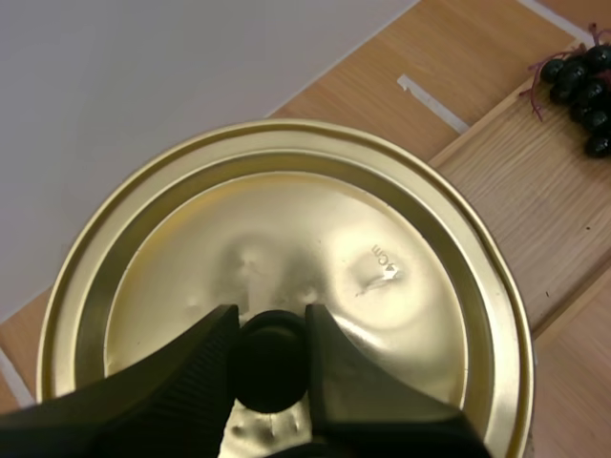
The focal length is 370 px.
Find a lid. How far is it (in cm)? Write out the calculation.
Location: (265, 215)
Edges: (73, 247), (520, 303)
Apparent size = √((520 - 73)² + (303 - 247)²) = 450 px
True size ≈ 16.1 cm
Distance = focal length × true size / apparent size = 370 × 16.1 / 450 = 13.2 cm
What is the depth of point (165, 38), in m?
0.42
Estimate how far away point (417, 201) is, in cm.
13.5
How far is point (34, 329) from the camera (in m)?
0.33
